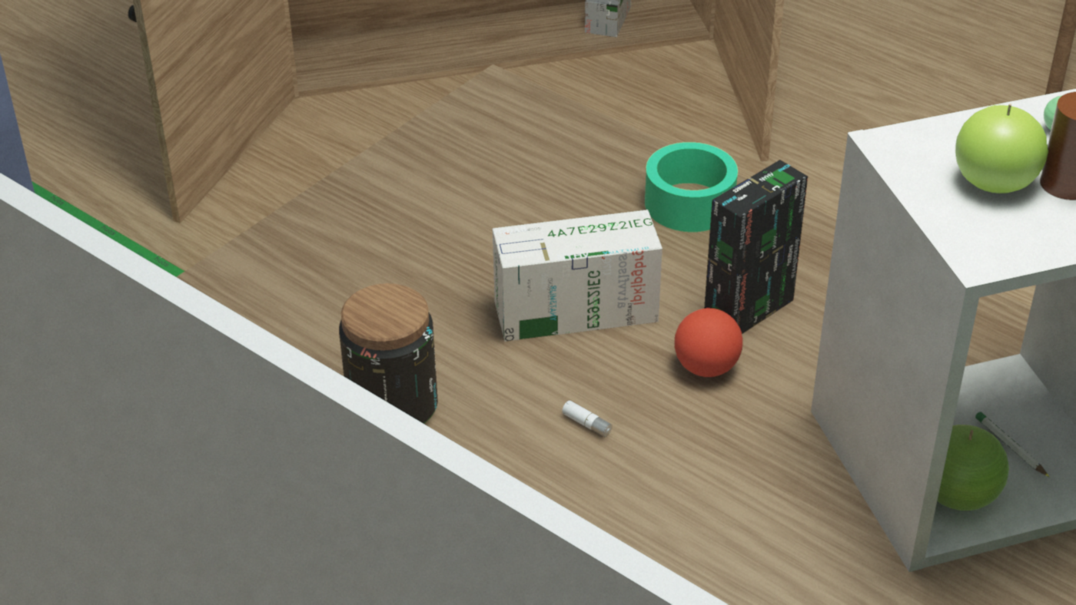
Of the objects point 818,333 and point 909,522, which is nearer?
point 909,522

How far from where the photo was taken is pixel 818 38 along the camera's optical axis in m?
3.42

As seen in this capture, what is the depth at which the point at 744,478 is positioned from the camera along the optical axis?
1.62 metres

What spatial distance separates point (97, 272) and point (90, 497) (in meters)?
0.31

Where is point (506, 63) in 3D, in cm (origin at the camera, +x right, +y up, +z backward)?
(-5.9, 45.5, -333.8)

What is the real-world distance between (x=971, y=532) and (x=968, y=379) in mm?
198

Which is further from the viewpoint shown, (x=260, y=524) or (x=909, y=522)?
(x=909, y=522)

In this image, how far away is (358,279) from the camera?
6.030 feet

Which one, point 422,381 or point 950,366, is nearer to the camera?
point 950,366

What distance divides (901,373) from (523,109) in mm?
743

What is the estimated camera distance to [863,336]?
5.003 ft

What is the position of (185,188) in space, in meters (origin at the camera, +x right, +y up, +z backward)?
(-0.597, 0.194, -2.977)

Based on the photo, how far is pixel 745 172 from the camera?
3.09 metres

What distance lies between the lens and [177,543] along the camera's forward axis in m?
1.44

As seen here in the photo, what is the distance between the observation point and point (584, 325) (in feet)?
5.80

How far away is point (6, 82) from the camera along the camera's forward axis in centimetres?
229.3

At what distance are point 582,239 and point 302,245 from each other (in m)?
0.33

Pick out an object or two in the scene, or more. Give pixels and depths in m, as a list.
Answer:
- jar (391, 347): 1.590 m
- pencil (1011, 443): 1.622 m
